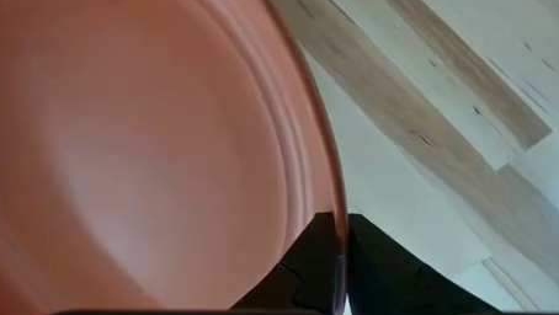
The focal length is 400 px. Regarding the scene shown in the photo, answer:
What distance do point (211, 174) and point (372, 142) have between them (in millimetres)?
210

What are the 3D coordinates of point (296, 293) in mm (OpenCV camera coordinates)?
(3, 22, 63)

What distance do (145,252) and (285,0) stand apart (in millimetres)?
247

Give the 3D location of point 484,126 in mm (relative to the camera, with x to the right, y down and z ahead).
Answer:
(142, -22, 265)

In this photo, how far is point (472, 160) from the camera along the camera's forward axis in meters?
0.28

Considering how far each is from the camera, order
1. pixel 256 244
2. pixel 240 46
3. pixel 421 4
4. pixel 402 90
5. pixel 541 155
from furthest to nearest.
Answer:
1. pixel 402 90
2. pixel 421 4
3. pixel 541 155
4. pixel 256 244
5. pixel 240 46

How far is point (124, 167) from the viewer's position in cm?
15.3

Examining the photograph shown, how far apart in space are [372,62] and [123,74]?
208mm

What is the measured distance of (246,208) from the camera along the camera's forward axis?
13.0 cm

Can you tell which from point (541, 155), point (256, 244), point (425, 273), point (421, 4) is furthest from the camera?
point (421, 4)

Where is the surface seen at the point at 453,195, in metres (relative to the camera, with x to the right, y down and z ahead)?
(0.131, 0.028, 0.291)

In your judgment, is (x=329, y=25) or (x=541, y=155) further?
(x=329, y=25)

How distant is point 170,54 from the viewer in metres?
0.13

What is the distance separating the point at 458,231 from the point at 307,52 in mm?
188

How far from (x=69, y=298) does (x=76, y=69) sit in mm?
100

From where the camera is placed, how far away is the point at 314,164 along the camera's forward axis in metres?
0.10

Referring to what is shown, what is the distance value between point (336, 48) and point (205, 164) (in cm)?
21.3

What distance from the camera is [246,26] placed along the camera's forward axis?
0.10 metres

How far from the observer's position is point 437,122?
0.28 meters

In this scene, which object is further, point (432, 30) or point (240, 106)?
point (432, 30)

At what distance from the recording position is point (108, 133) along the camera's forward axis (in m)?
0.15

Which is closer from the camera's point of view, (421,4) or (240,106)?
(240,106)

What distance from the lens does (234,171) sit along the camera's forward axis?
0.424 feet
